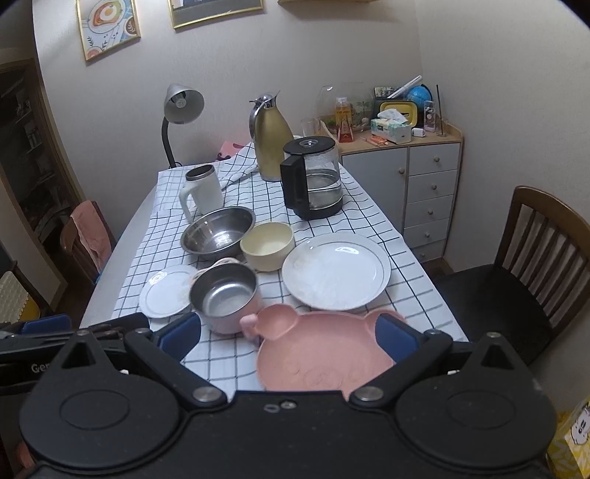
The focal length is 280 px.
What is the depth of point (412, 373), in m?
0.06
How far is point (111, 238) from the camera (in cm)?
122.0
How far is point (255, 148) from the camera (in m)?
0.85
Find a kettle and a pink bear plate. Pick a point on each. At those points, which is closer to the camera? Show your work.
Kettle: pixel (269, 128), depth ≈ 78.3 cm
Pink bear plate: pixel (316, 350), depth ≈ 39.9 cm
Compare the depths: 39.9 < 78.3
Answer: pink bear plate
